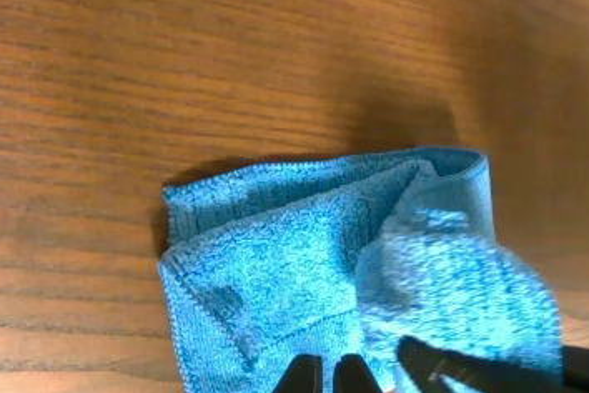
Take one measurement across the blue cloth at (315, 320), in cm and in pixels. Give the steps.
True span ≈ 14.2 cm
Opposite edges: (173, 335), (550, 298)
Span in pixels = √((550 - 173)² + (335 - 298)²) = 379 px
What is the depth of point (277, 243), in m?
0.22
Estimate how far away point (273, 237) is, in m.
0.22
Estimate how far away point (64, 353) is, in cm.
21.1
